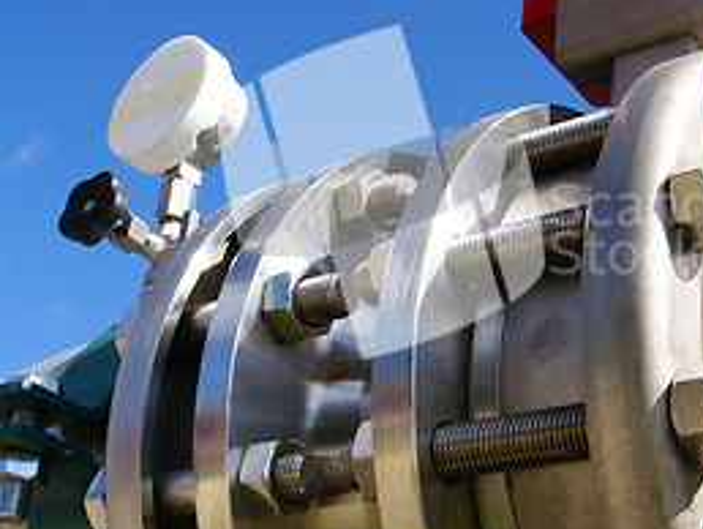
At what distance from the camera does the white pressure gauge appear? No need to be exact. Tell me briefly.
Somewhere near 1.5m.
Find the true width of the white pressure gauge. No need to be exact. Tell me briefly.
That'd be about 0.1m.
